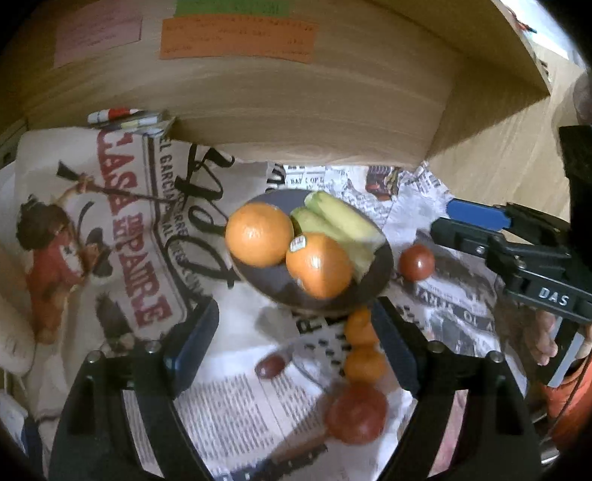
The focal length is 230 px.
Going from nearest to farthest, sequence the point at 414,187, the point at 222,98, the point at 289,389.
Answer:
the point at 289,389 < the point at 222,98 < the point at 414,187

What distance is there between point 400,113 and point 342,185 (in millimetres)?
184

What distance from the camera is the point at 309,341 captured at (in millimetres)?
195

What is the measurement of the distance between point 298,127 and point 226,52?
0.163 metres

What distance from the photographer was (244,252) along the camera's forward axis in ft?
0.667

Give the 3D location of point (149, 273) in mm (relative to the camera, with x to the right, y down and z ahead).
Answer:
(-153, 35, 206)

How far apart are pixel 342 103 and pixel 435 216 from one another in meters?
0.277

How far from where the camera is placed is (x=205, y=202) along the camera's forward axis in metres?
0.282

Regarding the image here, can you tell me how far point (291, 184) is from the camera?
0.376m

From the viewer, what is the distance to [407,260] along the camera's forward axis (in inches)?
10.11

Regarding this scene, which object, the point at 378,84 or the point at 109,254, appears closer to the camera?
the point at 109,254

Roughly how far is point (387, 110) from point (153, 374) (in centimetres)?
44.9

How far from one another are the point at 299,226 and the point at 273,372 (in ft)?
0.513

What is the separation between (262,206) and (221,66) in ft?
0.664

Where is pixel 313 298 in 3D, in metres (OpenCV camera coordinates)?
(0.017, 0.055, 0.213)

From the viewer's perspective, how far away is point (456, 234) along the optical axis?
12.0cm

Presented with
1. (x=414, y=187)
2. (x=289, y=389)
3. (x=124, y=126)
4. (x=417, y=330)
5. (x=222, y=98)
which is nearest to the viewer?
(x=417, y=330)

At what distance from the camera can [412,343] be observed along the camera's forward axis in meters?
0.074

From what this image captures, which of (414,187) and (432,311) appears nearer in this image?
(432,311)

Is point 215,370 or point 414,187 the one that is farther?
point 414,187

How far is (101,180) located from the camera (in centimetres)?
16.0

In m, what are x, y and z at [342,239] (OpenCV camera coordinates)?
(0.049, -0.001, 0.240)

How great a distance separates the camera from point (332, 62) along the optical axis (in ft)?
0.855
